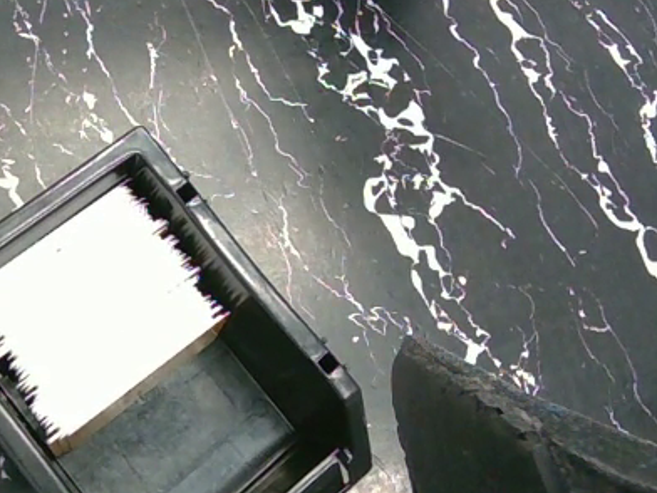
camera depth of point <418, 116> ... 43.5 cm
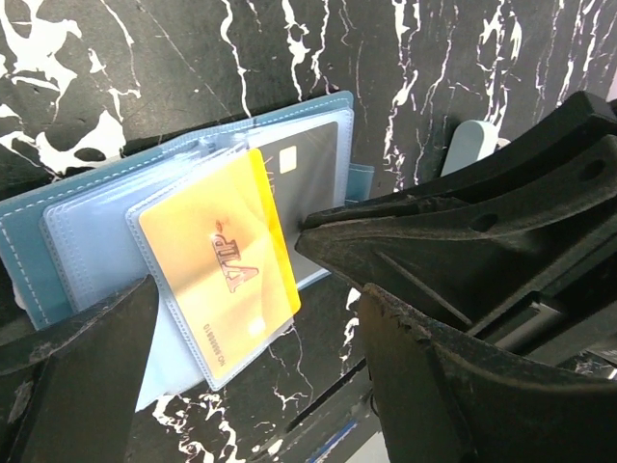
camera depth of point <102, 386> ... 9.3 cm
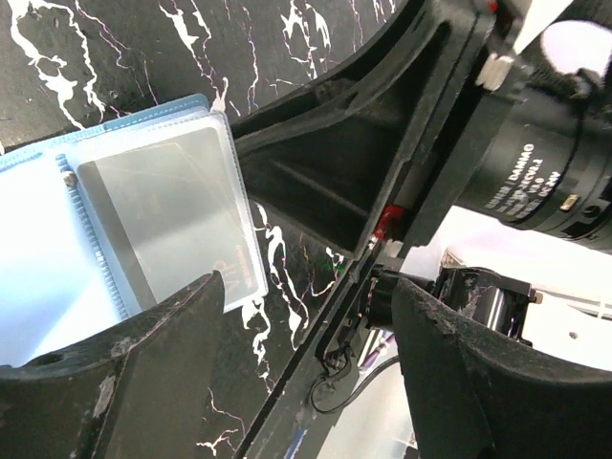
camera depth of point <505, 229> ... 64.8 cm
